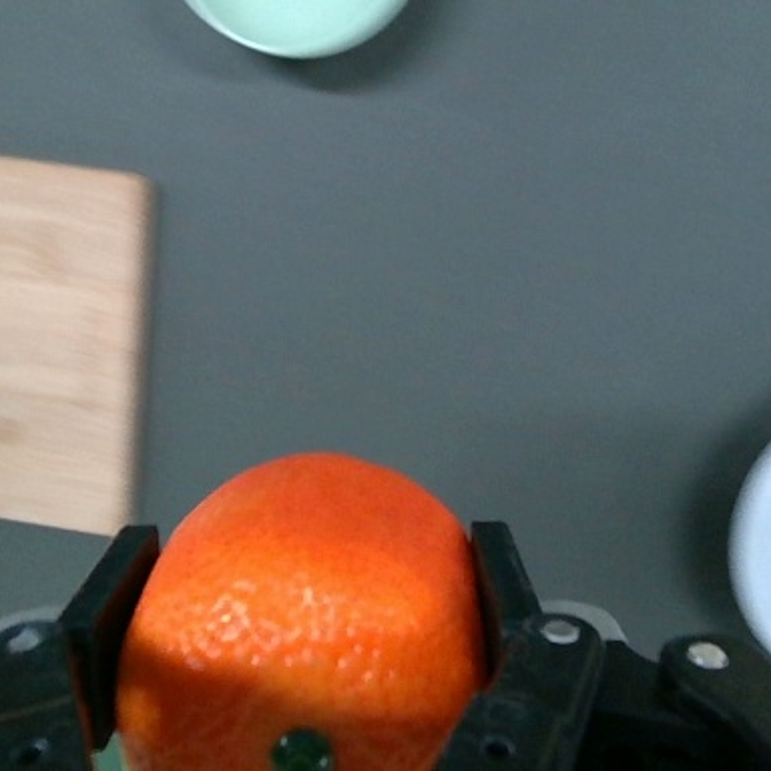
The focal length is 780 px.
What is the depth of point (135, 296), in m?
0.48
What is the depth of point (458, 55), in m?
0.45
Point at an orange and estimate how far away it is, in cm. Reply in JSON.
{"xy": [298, 629], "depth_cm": 12.0}
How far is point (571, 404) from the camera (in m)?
0.48
